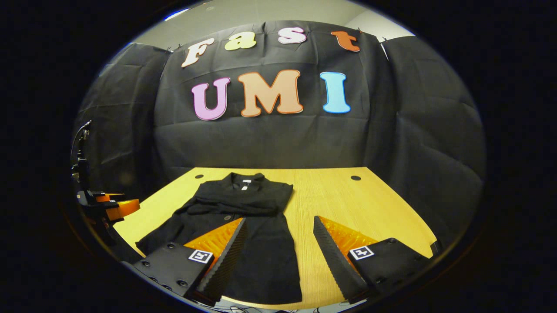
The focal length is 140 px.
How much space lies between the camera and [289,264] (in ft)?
0.786

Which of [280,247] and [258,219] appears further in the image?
[258,219]

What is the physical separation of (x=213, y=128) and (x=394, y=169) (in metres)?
1.305

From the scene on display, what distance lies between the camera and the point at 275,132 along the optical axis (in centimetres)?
79.6

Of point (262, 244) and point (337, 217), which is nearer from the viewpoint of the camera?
point (262, 244)

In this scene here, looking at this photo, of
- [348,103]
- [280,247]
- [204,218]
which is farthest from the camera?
[348,103]

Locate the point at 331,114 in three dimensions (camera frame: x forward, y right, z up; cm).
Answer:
(71.8, 31.8, 36.4)

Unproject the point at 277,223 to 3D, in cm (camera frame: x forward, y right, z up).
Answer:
(38.1, 0.5, -17.1)

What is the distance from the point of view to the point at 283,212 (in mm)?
443

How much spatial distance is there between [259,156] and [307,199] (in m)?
0.466

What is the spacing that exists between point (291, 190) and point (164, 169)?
1.097m

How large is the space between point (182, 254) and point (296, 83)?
887 millimetres

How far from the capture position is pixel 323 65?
60.2cm

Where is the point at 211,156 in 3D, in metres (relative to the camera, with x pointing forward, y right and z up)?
(0.883, -0.427, 0.107)

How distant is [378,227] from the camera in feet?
1.016

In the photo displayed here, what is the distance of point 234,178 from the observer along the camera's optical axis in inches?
26.95

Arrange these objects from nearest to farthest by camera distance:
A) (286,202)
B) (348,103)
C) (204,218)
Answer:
(204,218) < (286,202) < (348,103)

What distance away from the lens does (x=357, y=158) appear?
2.624ft

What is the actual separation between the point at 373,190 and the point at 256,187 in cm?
51.3

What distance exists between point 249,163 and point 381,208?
76.0cm

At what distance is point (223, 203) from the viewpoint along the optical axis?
18.43 inches

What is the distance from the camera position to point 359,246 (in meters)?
0.077

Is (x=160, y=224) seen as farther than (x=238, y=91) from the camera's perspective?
No
